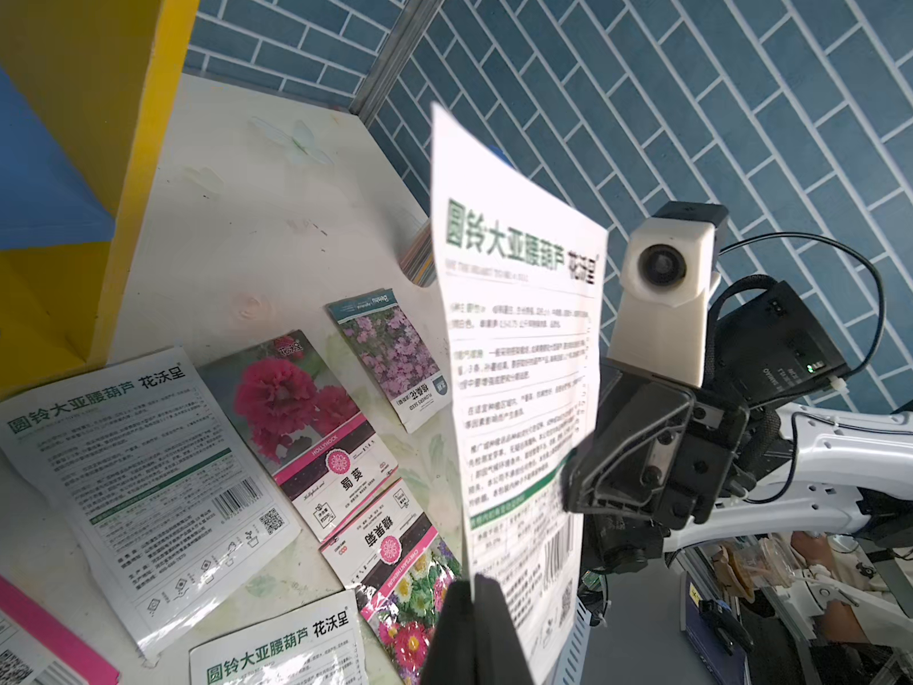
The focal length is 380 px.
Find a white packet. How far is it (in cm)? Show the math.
Position in the image: (121, 438)
Opposite edges: (76, 376), (228, 594)
Size in the image = √((228 − 76)² + (594 − 376)²) = 266 px
Actual size ≈ 17.4 cm
Distance = focal length × actual size ÷ size in the image = 380 × 17.4 ÷ 266 = 24.9 cm
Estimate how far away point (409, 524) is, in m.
0.39
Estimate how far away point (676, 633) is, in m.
0.65
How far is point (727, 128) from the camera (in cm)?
54.6
